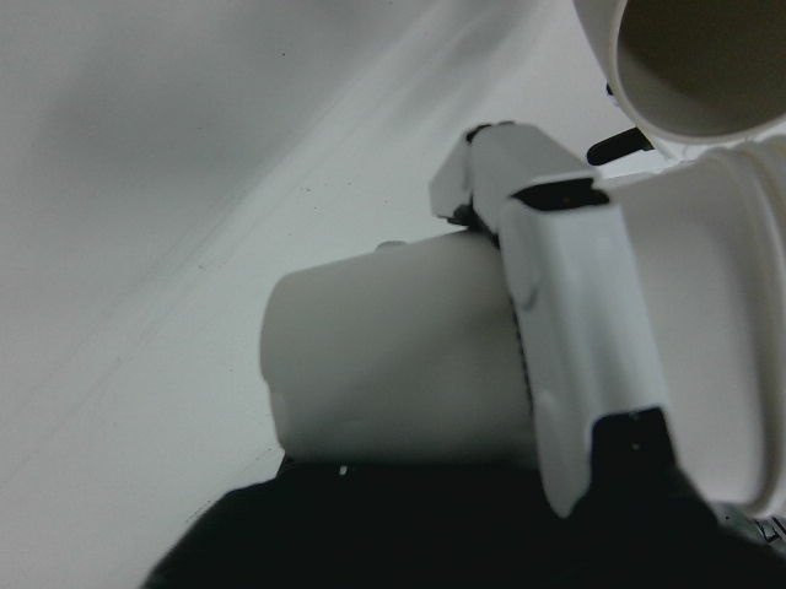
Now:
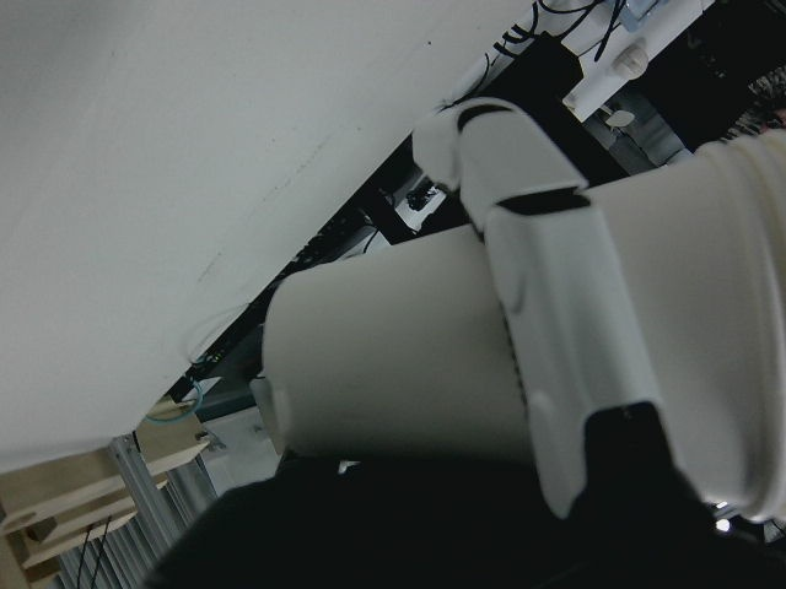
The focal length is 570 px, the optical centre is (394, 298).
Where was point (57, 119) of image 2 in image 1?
[61, 407]
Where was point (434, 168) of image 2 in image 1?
moved
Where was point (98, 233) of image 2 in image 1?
[88, 487]
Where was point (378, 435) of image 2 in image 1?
moved
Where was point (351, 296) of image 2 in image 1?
moved
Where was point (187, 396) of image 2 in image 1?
out of view
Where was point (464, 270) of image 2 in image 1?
moved
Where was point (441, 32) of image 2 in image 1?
hidden
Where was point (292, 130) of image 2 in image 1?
hidden
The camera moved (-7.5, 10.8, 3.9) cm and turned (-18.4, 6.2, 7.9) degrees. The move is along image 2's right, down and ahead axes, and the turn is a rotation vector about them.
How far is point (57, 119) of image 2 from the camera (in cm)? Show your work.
In image 1: (61, 407)
Lens distortion: small
Corrected for the turn = (61, 407) rotated by (18.4, -6.2, -7.9) degrees = (-12, 275)
Parallax in y = 275 - 119 = 156 px
Pixels from centre = 275 - 298 = -23 px
Depth = (focal length * move down - pixels from centre * move ahead) / parallax = (570 * 10.8 - (-23) * 3.9) / 156 = (6156 - (-89.7)) / 156 = 6245.7 / 156 = 40.0 cm
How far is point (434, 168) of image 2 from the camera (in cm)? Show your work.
In image 1: it moved, so can't triangulate
Depth: about 13.0 cm
